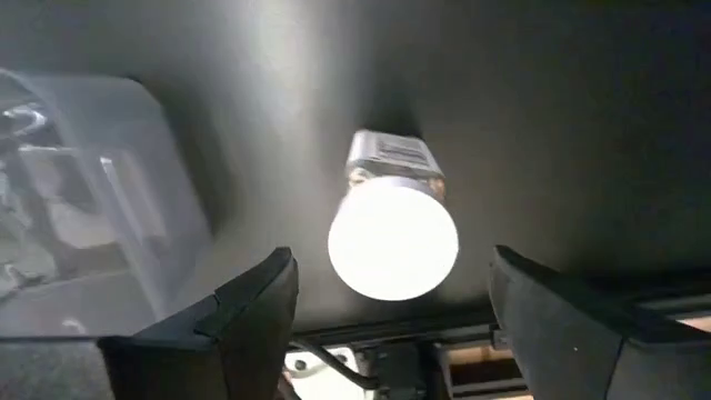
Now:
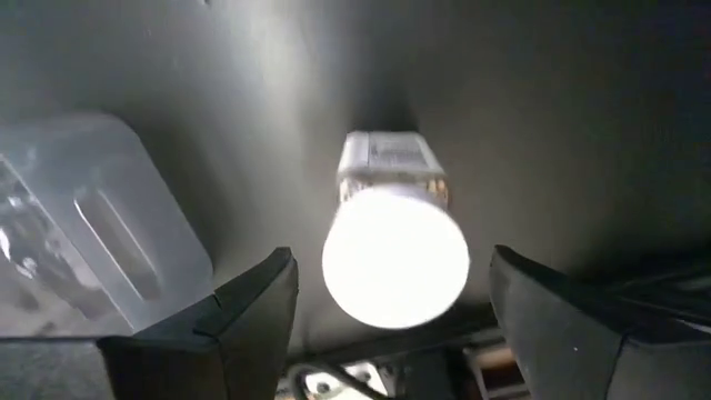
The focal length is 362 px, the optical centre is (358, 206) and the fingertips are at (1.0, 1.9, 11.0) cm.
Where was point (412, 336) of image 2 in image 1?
[391, 324]
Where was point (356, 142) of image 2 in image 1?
[364, 138]
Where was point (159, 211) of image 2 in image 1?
[171, 179]
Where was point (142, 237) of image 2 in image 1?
[155, 201]
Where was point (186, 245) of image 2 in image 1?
[191, 213]
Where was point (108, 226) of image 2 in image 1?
[132, 186]
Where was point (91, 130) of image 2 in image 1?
[119, 94]
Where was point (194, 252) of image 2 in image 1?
[198, 221]
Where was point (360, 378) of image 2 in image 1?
[339, 359]
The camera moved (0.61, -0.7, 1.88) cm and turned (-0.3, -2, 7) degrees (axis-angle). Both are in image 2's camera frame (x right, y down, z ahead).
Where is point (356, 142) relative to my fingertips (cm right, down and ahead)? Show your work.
Match in image 1: (364, 138)
Lens distortion: small, but the shift is too small to rely on once the turn is undone
Estimated depth ≈ 18.5 cm
Right of the camera = (x − centre x) × depth ÷ focal length = (356 − 358) × 18.5 ÷ 362 = -0.1 cm
Down from the camera = (y − centre y) × depth ÷ focal length = (142 − 206) × 18.5 ÷ 362 = -3.3 cm
From the fingertips = (right, down, depth) − fingertips = (-0.1, -3.3, 18.5) − (1.0, 1.9, 11.0) = (-1.1, -5.2, 7.5) cm
Would closing now pinch that exact spot? no
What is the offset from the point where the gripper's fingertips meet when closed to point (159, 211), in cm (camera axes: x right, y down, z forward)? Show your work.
Match in image 1: (171, 179)
Lens distortion: small
Without the rotation = (171, 179) rotated by (0.3, 2, -7) degrees = (185, 199)
Parallax in x = 185 − 159 = 26 px
Pixels from centre = 185 − 358 = -173 px
Depth = (focal length × move right − pixels from centre × move ahead) ÷ parallax = (362 × 0.61 − (-173) × 1.88) ÷ 26 = (220.82 − (-325.24)) ÷ 26 = 546.06 ÷ 26 = 21.0 cm
Right of the camera ≈ -11.7 cm
Down from the camera ≈ 0.3 cm
From the fingertips = (right, down, depth) − fingertips = (-11.7, 0.3, 21.0) − (1.0, 1.9, 11.0) = (-12.7, -1.6, 10.0) cm
Would closing now pinch that exact spot? no
